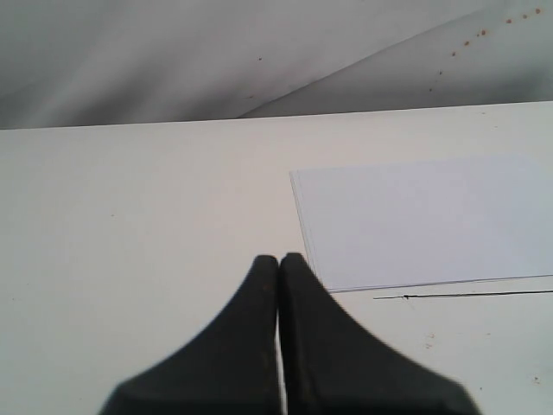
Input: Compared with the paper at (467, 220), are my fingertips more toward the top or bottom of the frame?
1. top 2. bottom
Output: 2. bottom
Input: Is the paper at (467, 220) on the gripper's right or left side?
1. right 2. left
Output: 1. right
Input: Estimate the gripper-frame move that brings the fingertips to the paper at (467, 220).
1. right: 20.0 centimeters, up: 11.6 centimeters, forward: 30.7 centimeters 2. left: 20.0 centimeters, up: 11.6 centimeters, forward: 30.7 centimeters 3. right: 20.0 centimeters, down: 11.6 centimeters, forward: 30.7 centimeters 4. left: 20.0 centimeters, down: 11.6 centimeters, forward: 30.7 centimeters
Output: 3. right: 20.0 centimeters, down: 11.6 centimeters, forward: 30.7 centimeters
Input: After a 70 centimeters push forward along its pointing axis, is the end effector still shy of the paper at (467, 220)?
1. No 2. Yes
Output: 1. No
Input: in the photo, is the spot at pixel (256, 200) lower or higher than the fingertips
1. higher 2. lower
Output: 1. higher
